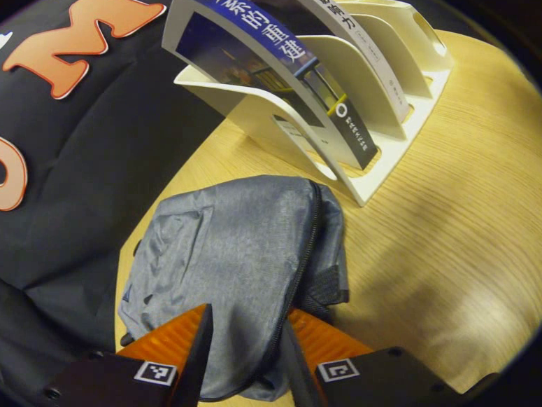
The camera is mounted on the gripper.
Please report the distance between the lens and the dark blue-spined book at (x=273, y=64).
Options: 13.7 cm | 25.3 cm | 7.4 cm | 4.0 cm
13.7 cm

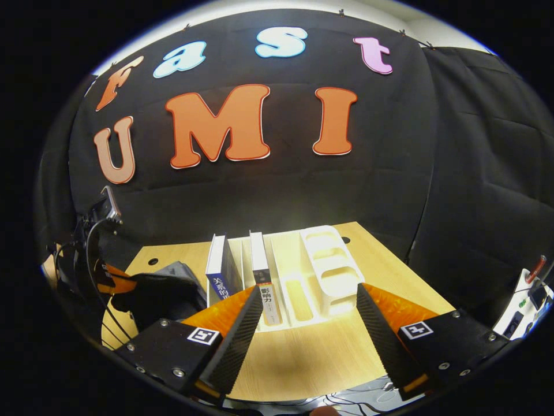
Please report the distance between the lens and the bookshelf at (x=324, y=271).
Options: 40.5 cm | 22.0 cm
40.5 cm

